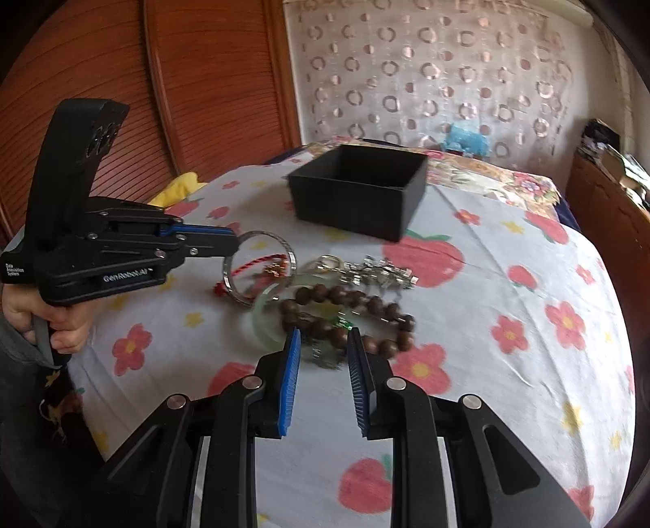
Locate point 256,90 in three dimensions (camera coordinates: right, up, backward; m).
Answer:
(-0.331, 0.907, -0.961)

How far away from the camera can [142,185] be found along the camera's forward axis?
68.9 centimetres

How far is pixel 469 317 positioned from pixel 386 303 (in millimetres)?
66

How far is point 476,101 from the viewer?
1.29 metres

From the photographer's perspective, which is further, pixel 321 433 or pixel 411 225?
pixel 411 225

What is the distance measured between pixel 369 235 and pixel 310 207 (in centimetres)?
7.1

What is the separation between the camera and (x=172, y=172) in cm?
78.6

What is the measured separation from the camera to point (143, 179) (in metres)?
0.68

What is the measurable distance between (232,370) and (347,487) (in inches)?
4.23

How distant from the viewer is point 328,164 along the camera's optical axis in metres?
0.31

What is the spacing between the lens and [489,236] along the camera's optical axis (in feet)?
0.76

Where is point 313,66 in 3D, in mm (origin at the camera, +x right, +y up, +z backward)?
(-87, 1813, -1624)

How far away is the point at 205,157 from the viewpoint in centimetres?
87.1

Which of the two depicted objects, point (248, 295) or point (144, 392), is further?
point (248, 295)

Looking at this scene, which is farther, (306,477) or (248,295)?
(248,295)

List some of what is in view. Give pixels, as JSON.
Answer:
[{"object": "bangle", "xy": [259, 268]}]

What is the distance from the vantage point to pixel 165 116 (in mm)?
628

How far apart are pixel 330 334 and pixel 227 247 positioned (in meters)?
0.10
